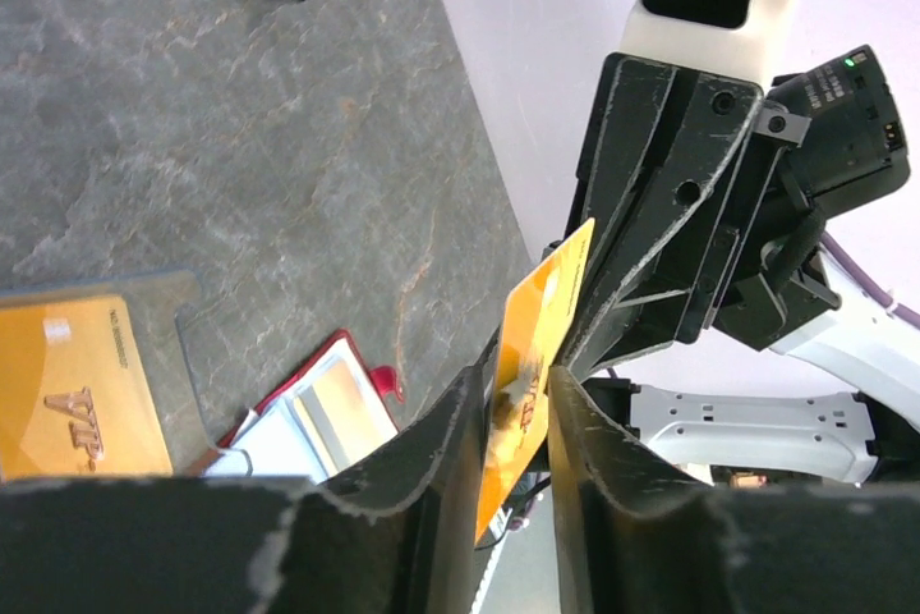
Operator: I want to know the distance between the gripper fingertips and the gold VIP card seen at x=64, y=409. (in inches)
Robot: 7.4
